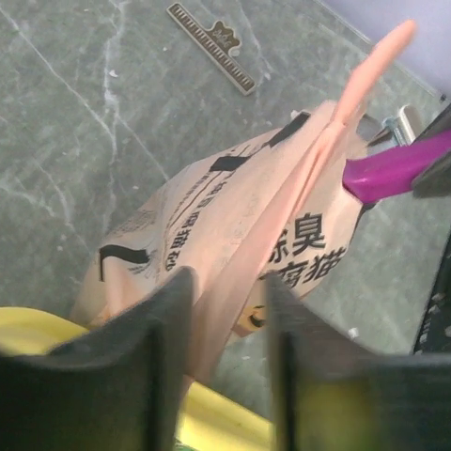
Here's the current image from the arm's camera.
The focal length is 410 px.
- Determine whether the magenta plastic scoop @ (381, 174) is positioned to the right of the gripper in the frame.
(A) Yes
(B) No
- (A)
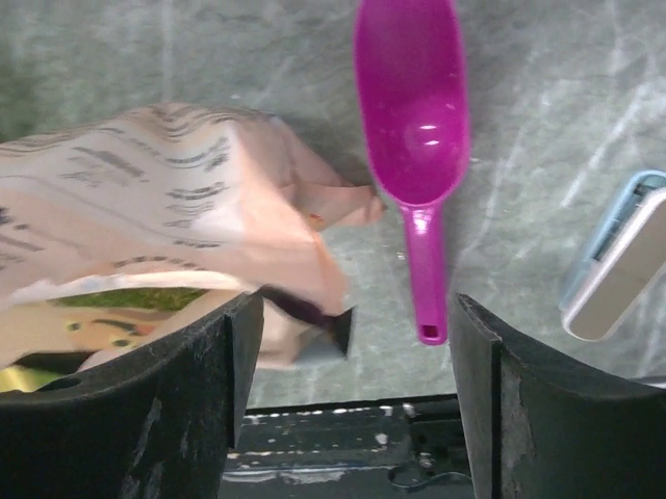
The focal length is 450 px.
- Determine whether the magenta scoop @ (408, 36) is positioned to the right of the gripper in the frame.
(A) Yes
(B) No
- (A)
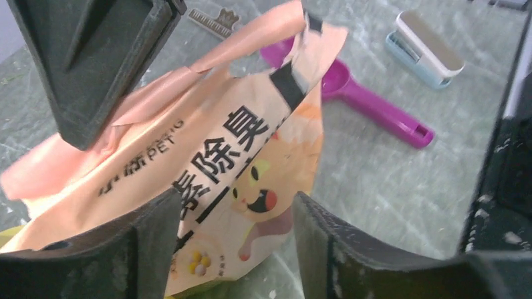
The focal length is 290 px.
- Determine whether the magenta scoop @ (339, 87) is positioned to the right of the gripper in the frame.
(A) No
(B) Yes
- (B)
